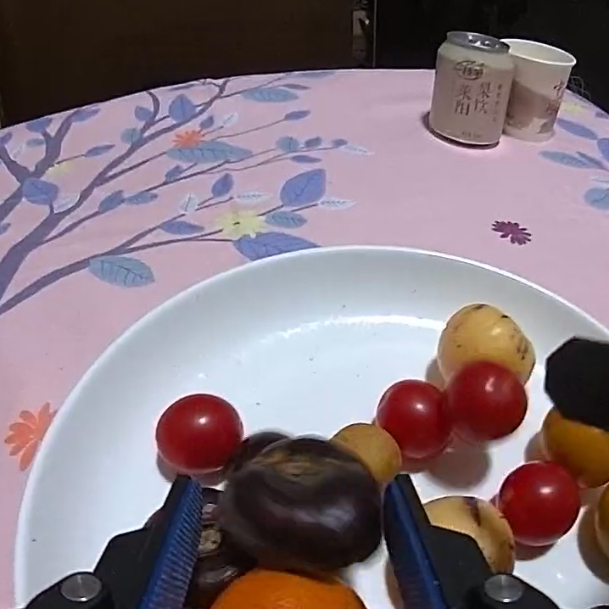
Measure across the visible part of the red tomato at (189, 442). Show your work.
Physical size ≈ 3.0 cm
Edges: (168, 464), (229, 404)
Size in pixels = √((229 - 168)² + (464 - 404)²) = 86 px
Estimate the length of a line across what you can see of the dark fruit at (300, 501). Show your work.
Physical size ≈ 3.6 cm
Edges: (300, 438), (300, 572)
Size in pixels = 572 - 438 = 134 px
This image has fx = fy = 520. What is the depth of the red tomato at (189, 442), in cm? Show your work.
Distance = focal length · physical size / size in pixels = 520 · 3.0 / 86 = 18.1 cm
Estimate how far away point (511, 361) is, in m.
0.19
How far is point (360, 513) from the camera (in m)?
0.12
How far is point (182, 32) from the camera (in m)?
0.98
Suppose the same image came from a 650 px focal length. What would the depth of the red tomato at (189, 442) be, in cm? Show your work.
Distance = focal length · physical size / size in pixels = 650 · 3.0 / 86 = 22.7 cm
